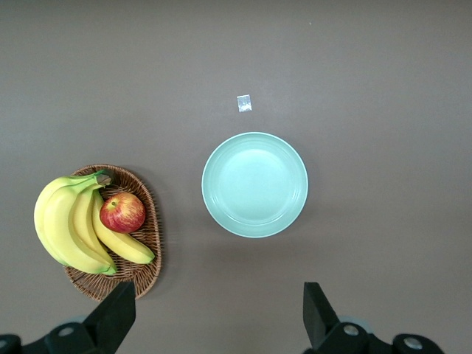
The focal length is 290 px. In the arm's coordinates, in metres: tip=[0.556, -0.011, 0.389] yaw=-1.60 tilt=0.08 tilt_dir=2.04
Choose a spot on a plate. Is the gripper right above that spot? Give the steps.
Plate: at (254, 178)
Spot straight below the gripper: (248, 186)
Gap right in the picture ≈ 0.014 m
Gap up in the picture ≈ 0.014 m
Picture right, in the arm's axes = (cos(yaw), sin(yaw)) = (cos(-1.60), sin(-1.60)) = (-0.029, -1.000)
Picture up, in the arm's axes = (-sin(yaw), cos(yaw)) = (1.000, -0.029)
Move = gap right × picture right + gap up × picture up = 0.014 × (-0.029, -1.000) + 0.014 × (1.000, -0.029) = (0.014, -0.014) m
Goal = tip + move = (0.556, -0.011) + (0.014, -0.014) = (0.570, -0.025) m
Length of the move = √(0.014² + (-0.014)²) = 0.01980 m
Lined up (within 0.02 m)? 0.01980 < 0.02, so yes
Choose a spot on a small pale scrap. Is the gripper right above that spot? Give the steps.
Small pale scrap: at (245, 106)
Spot straight below the gripper: (248, 186)
Gap right in the picture ≈ -0.002 m
Gap up in the picture ≈ 0.151 m
Picture right, in the arm's axes = (cos(yaw), sin(yaw)) = (cos(-1.60), sin(-1.60)) = (-0.029, -1.000)
Picture up, in the arm's axes = (-sin(yaw), cos(yaw)) = (1.000, -0.029)
Move = gap right × picture right + gap up × picture up = -0.002 × (-0.029, -1.000) + 0.151 × (1.000, -0.029) = (0.151, -0.002) m
Goal = tip + move = (0.556, -0.011) + (0.151, -0.002) = (0.707, -0.013) m
Length of the move = √(0.151² + (-0.002)²) = 0.151 m
Lined up (within 0.02 m)? 0.151 ≥ 0.02, so no
